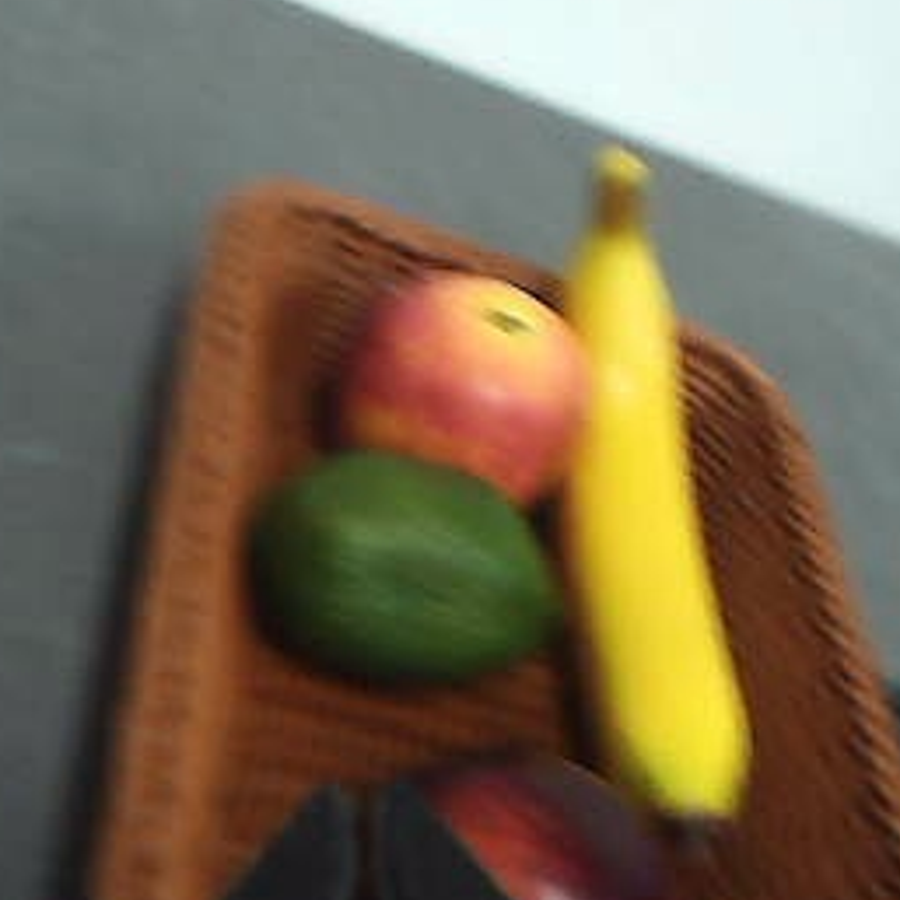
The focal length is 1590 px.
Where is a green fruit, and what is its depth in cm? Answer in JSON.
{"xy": [407, 572], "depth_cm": 37.9}
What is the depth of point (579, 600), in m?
0.434
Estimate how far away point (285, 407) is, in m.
0.475
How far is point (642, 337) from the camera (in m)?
0.454
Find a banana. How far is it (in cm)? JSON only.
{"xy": [653, 527], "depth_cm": 43.4}
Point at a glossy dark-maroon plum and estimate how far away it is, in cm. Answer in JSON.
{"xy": [551, 856], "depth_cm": 31.7}
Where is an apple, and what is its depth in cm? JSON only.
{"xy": [464, 383], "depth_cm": 42.0}
